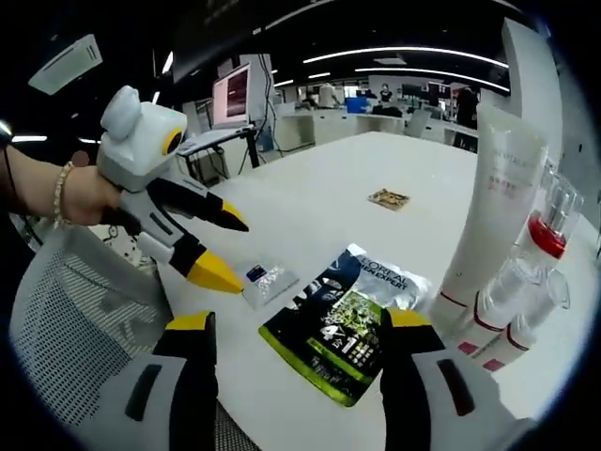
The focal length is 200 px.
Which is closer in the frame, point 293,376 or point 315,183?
point 293,376

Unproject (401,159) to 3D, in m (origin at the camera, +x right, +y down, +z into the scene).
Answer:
(0.335, -0.216, 0.556)

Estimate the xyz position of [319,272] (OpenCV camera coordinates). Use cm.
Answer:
(2.6, 5.6, 23.2)

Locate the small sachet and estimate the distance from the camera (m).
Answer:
(268, 282), 0.229 m

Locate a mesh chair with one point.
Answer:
(84, 319)

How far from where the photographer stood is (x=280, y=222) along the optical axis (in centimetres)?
33.5

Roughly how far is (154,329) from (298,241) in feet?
0.755

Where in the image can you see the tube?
[493,197]

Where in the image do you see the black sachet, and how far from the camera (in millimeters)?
(352,315), 174 millimeters

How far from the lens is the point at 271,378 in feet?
0.438

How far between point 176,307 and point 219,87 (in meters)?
0.865

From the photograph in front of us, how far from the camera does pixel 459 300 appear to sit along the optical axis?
121mm

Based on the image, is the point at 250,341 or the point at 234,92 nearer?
the point at 250,341

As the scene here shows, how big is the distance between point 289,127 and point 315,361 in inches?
151.07

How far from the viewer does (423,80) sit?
3166 mm

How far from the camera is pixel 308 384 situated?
0.126 m

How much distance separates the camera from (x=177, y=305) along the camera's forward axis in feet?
0.677

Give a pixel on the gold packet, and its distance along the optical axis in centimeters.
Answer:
(388, 198), 35.3 centimeters

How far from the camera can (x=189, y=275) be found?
136 mm

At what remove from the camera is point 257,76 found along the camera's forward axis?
11.268 ft

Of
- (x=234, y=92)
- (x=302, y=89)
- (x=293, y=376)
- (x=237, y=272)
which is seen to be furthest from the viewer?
(x=302, y=89)

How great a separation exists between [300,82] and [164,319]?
6108 mm
